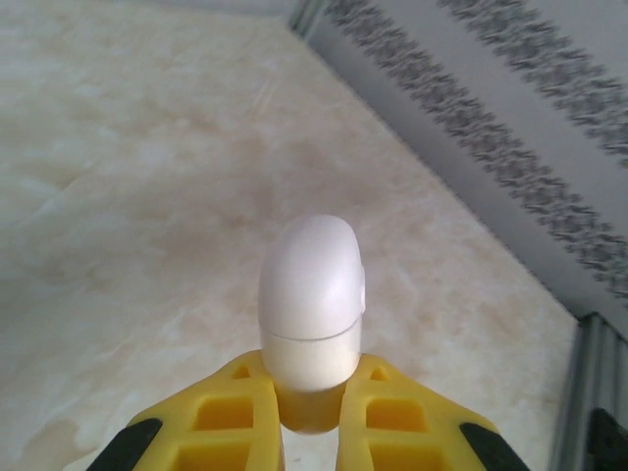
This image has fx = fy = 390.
What's the distance from my viewpoint to the spot at pixel column 556, row 440, in centimeters? 39.7 cm.
So how far away from us is the spot at pixel column 567, row 26 in this picture, in centimeters? 51.8 cm.
Let me know the depth of the spot at pixel column 68, row 151. Give it in centimeters. 31.2 cm.
camera distance: the spot at pixel column 25, row 430 less than the spot at pixel column 567, row 330? Yes.
Is the spot at pixel column 214, row 354 in excess of 60 cm from the lens? No.
need distance the spot at pixel column 68, row 151 to the spot at pixel column 214, row 354
Give it in centimeters. 20.4 cm.
